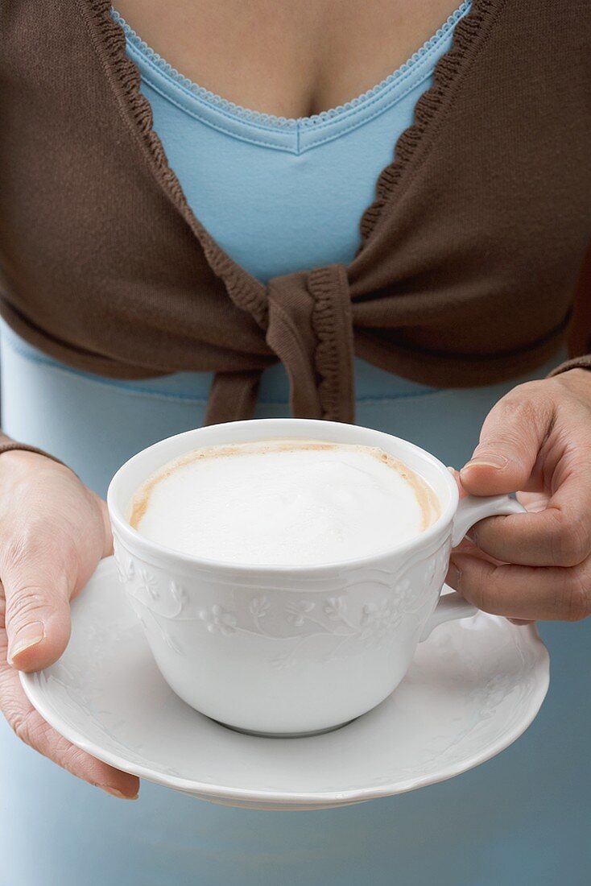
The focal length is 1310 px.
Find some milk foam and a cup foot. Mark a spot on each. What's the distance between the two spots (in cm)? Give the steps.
Milk foam: at (283, 504), depth ≈ 41.4 cm
Cup foot: at (284, 733), depth ≈ 41.5 cm
Offset across the image ≈ 7.3 cm
Depth offset = 41.5 - 41.4 = 0.1 cm
Straight-line distance = √(offset across the image² + depth offset²) = √(7.3² + 0.1²) = 7.3 cm
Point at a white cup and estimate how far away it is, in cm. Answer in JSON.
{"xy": [291, 610], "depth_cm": 38.2}
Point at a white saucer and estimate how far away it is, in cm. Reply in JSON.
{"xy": [307, 771], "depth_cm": 40.2}
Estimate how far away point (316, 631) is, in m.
0.388
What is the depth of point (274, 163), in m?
0.576
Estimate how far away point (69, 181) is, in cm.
57.2
